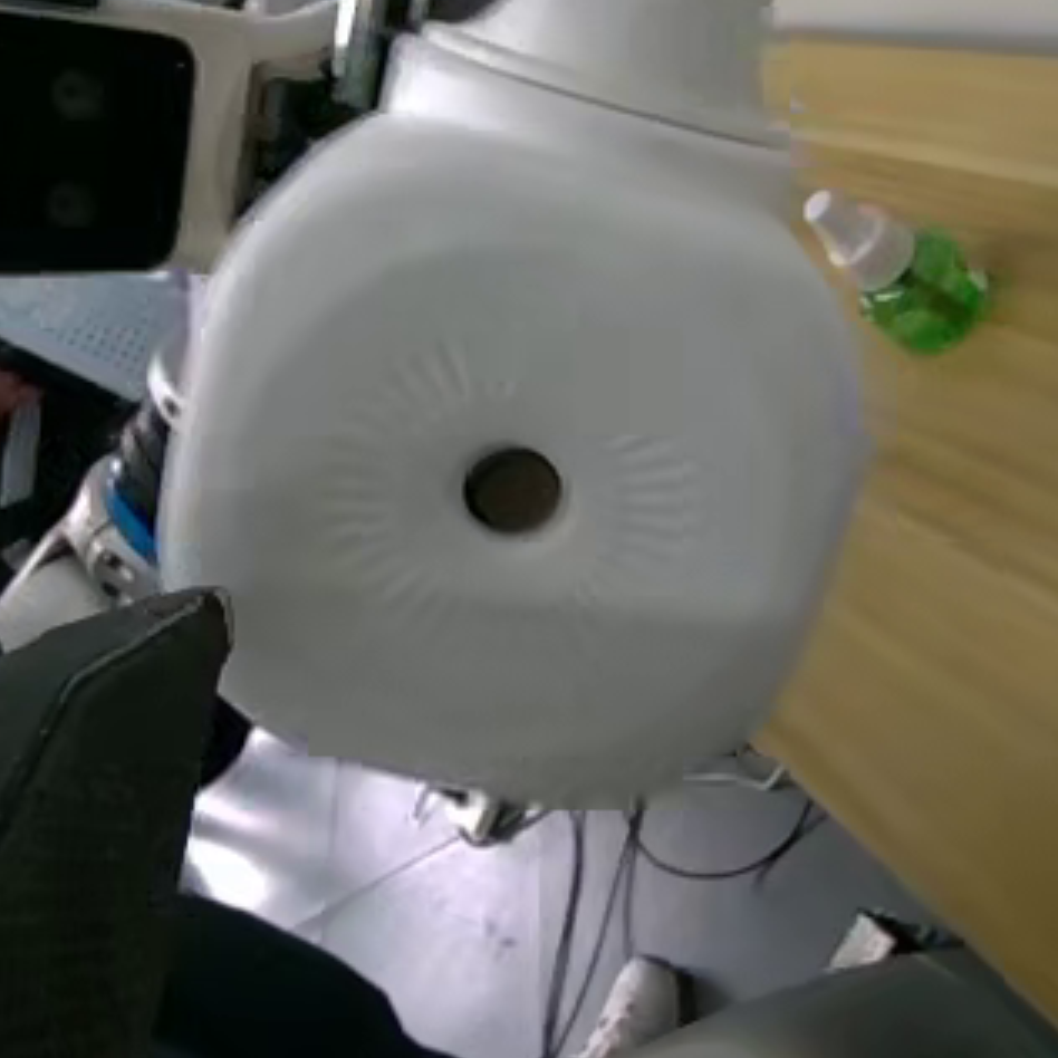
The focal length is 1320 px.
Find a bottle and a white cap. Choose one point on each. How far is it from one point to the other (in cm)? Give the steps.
Bottle: pixel (922, 289), depth ≈ 48.7 cm
White cap: pixel (862, 239), depth ≈ 47.9 cm
Offset in the image plane ≈ 3.0 cm
Depth offset = 48.7 − 47.9 = 0.8 cm
Total distance = √(offset in the image plane² + depth offset²) = √(3.0² + 0.8²) = 3.1 cm
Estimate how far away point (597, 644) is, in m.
0.114
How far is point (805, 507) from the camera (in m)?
0.111
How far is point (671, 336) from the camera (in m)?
0.106
